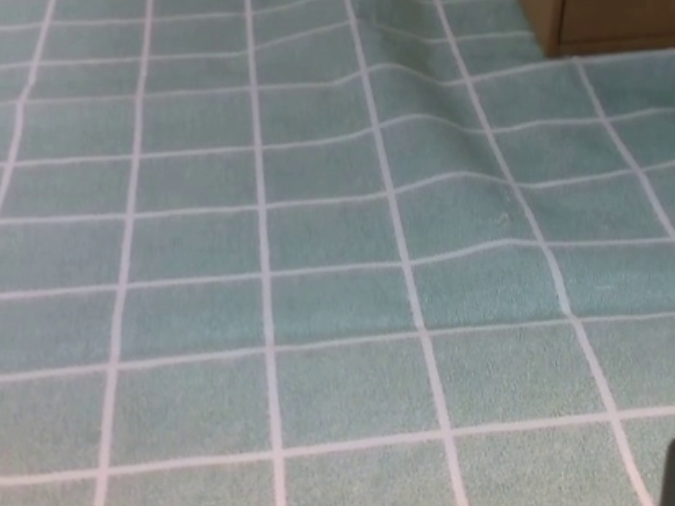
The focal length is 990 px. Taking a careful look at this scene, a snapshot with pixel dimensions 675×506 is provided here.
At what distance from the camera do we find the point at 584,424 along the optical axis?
0.273 m

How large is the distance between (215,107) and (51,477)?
0.184 m

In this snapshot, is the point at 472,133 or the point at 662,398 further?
the point at 472,133

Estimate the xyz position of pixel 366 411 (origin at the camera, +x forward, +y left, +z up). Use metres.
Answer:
(0.281, -0.008, -0.045)

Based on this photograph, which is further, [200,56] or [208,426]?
[200,56]

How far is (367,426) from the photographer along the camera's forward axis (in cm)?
27.7

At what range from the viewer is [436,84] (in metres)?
0.414

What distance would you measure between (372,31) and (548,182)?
12.7 cm

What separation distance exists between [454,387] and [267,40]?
217 mm

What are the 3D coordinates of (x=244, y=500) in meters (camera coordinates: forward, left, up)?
(0.261, 0.024, -0.065)

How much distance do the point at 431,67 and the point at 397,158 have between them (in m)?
0.069

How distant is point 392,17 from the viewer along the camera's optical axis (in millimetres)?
456

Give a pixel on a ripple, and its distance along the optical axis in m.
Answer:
(416, 108), 0.396 m

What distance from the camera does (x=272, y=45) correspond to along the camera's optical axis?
44.3 cm

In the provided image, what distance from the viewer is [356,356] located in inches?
11.72

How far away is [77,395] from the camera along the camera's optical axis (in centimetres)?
29.2

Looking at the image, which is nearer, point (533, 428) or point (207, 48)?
point (533, 428)

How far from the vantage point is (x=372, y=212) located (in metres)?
0.350
